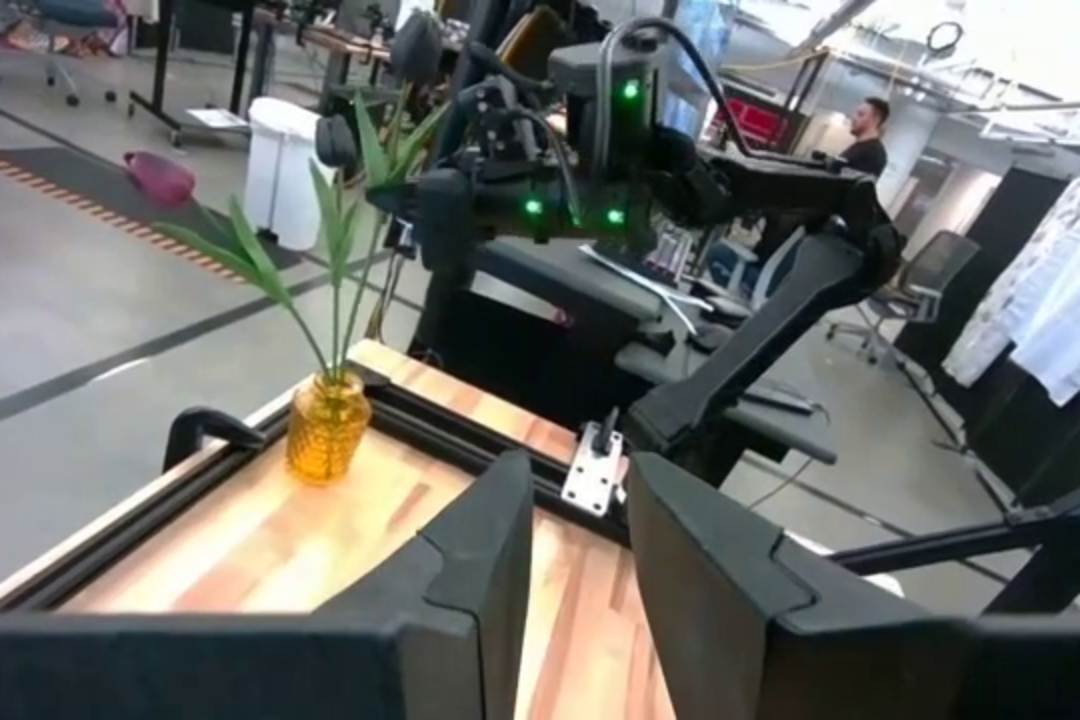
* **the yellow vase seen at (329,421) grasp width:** 7 cm
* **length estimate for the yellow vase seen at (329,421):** 10 cm
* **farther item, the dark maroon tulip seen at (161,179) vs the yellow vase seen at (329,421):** The yellow vase
